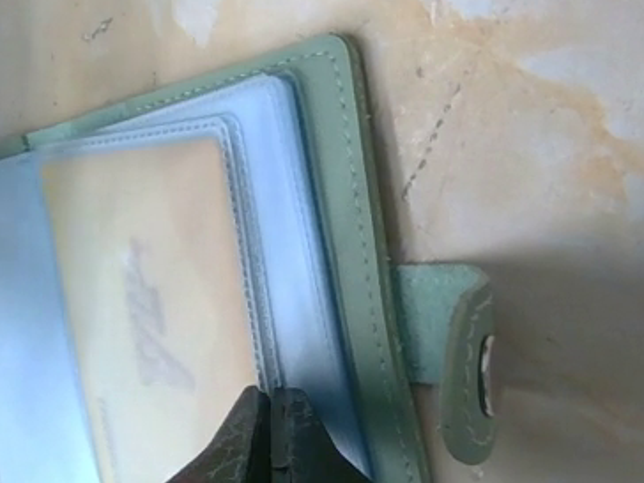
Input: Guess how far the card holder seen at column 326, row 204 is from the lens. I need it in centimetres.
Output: 14
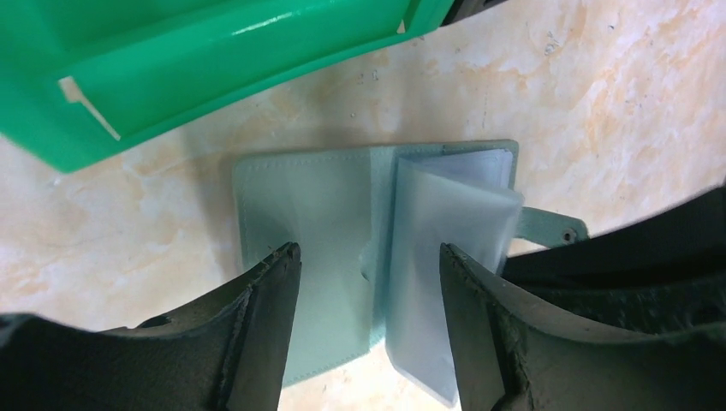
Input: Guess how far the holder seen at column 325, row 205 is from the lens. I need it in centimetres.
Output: 16
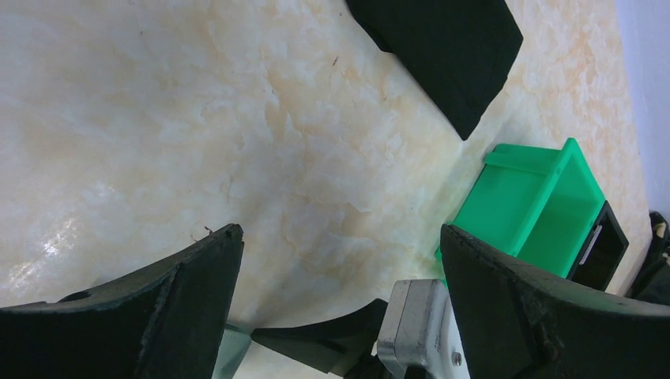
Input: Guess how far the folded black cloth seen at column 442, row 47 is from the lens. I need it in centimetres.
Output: 30
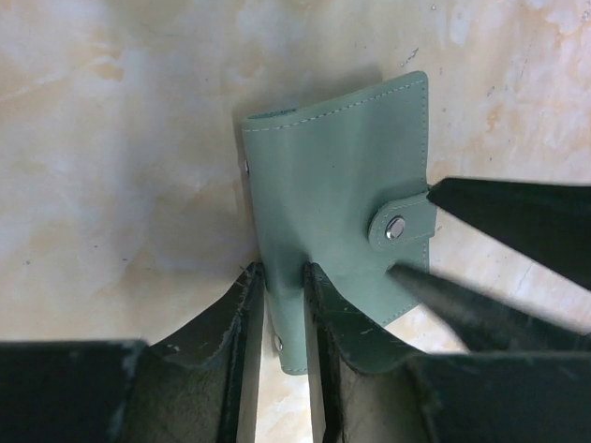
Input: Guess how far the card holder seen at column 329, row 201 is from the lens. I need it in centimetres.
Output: 14
